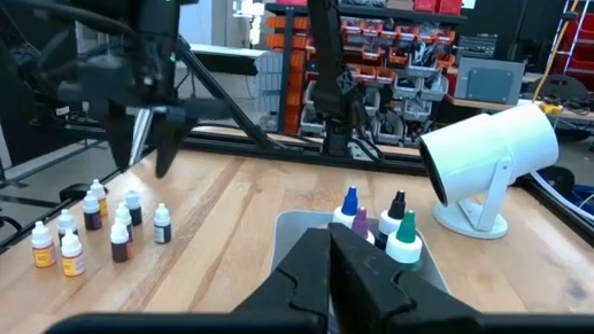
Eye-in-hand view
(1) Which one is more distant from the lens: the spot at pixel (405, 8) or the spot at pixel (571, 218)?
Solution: The spot at pixel (405, 8)
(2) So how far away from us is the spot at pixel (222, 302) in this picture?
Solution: 35 cm
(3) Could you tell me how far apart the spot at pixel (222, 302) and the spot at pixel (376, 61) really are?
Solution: 207 cm
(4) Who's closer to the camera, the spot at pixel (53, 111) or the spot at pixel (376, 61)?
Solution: The spot at pixel (53, 111)
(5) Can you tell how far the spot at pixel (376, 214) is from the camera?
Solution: 56 cm
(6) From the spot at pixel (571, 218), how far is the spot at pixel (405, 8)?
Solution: 180 cm
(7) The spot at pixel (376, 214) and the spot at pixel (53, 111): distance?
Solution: 68 cm
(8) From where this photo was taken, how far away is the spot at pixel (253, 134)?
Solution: 73 cm
